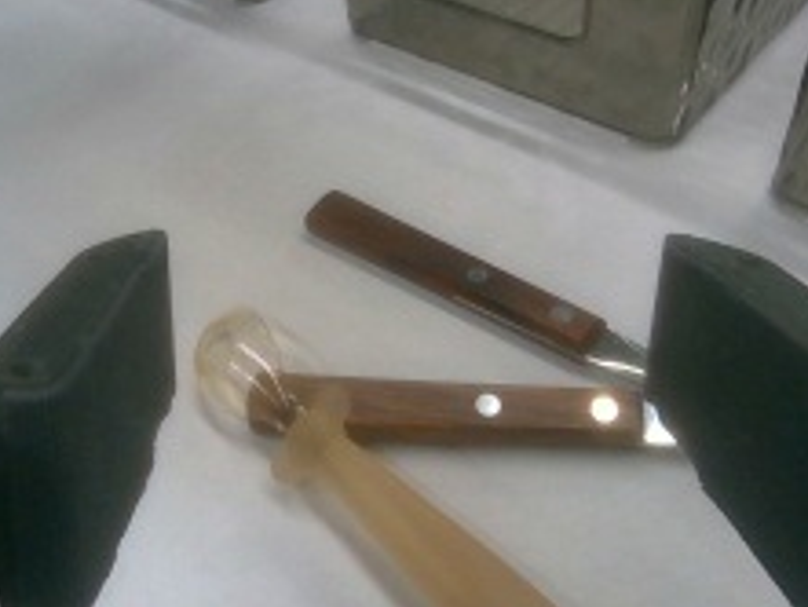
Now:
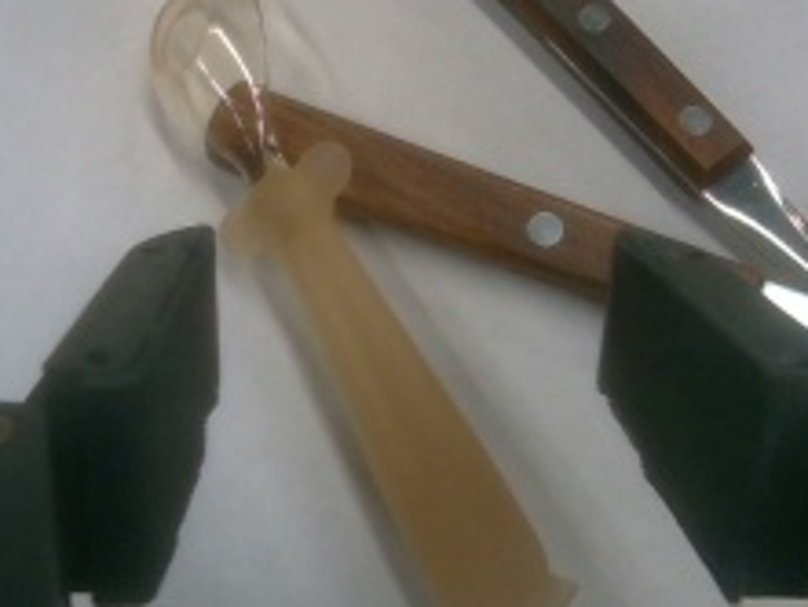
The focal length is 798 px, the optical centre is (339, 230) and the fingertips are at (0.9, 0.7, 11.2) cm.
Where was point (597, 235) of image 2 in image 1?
[527, 397]
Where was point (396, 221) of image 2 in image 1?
[388, 430]
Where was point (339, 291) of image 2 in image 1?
[364, 478]
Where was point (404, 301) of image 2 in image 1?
[411, 487]
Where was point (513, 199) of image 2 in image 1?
[461, 391]
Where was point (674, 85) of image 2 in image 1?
[541, 298]
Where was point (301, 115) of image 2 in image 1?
[307, 381]
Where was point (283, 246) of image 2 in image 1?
[319, 462]
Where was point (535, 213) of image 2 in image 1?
[478, 396]
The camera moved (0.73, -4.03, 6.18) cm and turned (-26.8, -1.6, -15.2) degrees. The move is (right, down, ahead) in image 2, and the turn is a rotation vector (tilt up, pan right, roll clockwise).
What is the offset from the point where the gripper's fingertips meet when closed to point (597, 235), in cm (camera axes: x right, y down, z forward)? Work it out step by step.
Match in image 1: (527, 397)
Lens distortion: small
With the camera's turn undone = (527, 397) rotated by (26.8, 1.6, 15.2) degrees = (550, 69)
Shift in y = 69 - 235 = -166 px
Pixels from centre = 69 - 230 = -161 px
Depth = (focal length * move down - pixels from centre * move ahead) / shift = (798 * (-4.03) - (-161) * 6.18) / (-166) = (-3215.94 - (-994.98)) / (-166) = -2220.96 / (-166) = 13.4 cm
Right of the camera = (x - centre x) * depth / focal length = (597 - 339) * 13.4 / 798 = 4.3 cm
Down from the camera = (y - centre y) * depth / focal length = (235 - 230) * 13.4 / 798 = 0.1 cm
From the fingertips = (right, down, depth) - fingertips = (4.3, 0.1, 13.4) - (0.9, 0.7, 11.2) = (3.4, -0.6, 2.2) cm
Is that point where the fingertips would close? no
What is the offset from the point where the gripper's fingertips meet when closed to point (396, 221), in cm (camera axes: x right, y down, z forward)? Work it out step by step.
Match in image 1: (388, 430)
Lens distortion: small
With the camera's turn undone = (388, 430) rotated by (26.8, 1.6, 15.2) degrees = (406, 63)
Shift in y = 63 - 221 = -158 px
Pixels from centre = 63 - 230 = -167 px
Depth = (focal length * move down - pixels from centre * move ahead) / shift = (798 * (-4.03) - (-167) * 6.18) / (-158) = (-3215.94 - (-1032.06)) / (-158) = -2183.88 / (-158) = 13.8 cm
Right of the camera = (x - centre x) * depth / focal length = (396 - 339) * 13.8 / 798 = 1.0 cm
Down from the camera = (y - centre y) * depth / focal length = (221 - 230) * 13.8 / 798 = -0.2 cm
From the fingertips = (right, down, depth) - fingertips = (1.0, -0.2, 13.8) - (0.9, 0.7, 11.2) = (0.1, -0.9, 2.6) cm
Is that point where the fingertips would close? no
